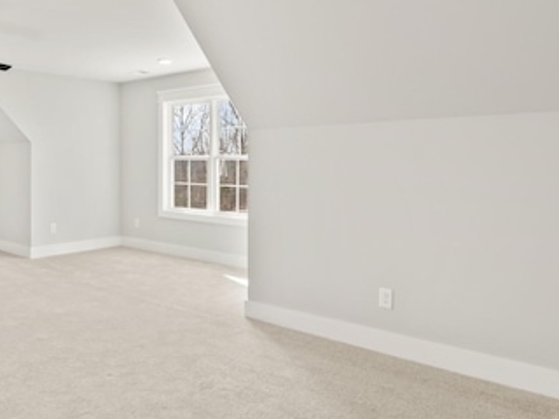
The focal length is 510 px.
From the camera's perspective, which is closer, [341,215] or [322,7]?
[322,7]

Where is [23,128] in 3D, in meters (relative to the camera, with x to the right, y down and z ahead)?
(-3.21, -1.01, 5.89)

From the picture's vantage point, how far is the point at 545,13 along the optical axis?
9.00ft

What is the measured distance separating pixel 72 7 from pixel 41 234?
142 inches

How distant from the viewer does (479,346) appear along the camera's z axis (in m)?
3.44

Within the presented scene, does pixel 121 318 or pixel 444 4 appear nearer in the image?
pixel 444 4

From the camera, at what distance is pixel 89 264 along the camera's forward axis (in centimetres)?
591

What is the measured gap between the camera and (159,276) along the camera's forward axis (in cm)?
547

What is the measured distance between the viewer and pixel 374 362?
11.5 ft

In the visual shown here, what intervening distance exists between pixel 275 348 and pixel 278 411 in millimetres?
876

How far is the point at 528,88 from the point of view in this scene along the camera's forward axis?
3.10 m

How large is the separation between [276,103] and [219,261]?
2.98m

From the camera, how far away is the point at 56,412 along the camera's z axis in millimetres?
2490

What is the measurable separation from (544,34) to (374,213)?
143 centimetres

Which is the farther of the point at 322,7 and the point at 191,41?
the point at 191,41

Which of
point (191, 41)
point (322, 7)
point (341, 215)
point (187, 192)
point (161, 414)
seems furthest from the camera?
point (187, 192)

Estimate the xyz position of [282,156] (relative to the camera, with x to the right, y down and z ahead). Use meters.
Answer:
(0.00, -0.42, 4.02)

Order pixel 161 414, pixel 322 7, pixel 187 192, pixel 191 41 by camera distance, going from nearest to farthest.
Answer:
pixel 161 414
pixel 322 7
pixel 191 41
pixel 187 192

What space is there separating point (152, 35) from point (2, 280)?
2.96 m

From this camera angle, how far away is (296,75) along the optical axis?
11.6 feet

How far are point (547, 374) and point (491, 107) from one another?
1.50 metres

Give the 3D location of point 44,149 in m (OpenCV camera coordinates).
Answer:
(-3.07, -0.78, 6.21)

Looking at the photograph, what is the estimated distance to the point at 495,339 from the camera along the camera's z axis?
3.40m
